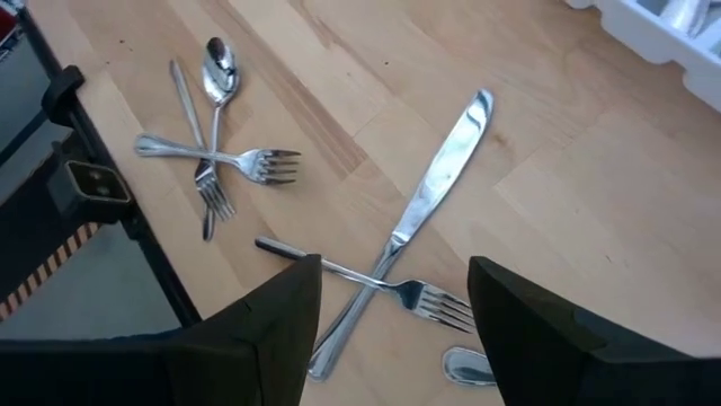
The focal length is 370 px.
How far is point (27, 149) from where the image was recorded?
5.464 feet

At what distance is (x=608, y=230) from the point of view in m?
0.215

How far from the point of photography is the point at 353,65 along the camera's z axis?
0.940 ft

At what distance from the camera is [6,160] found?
1.689 m

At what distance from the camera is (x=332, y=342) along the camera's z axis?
0.253 metres

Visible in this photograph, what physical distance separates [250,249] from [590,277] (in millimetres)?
235

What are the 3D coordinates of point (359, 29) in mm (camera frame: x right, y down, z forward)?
(-2, -140, 290)

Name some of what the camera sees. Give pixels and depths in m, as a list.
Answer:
- knife (434,203): 0.247 m
- fork (394,287): 0.246 m

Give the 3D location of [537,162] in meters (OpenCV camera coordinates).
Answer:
(0.112, -0.027, 0.234)

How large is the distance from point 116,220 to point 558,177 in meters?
0.351

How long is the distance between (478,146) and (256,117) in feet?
0.593

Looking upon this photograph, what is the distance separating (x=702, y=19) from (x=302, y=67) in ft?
0.871

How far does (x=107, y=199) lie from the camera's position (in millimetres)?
301

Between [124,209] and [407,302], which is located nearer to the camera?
[407,302]

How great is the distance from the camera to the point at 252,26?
324 mm

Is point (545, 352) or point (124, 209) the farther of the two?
point (124, 209)

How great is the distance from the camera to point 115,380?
0.116ft

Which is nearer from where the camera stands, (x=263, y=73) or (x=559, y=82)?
(x=559, y=82)
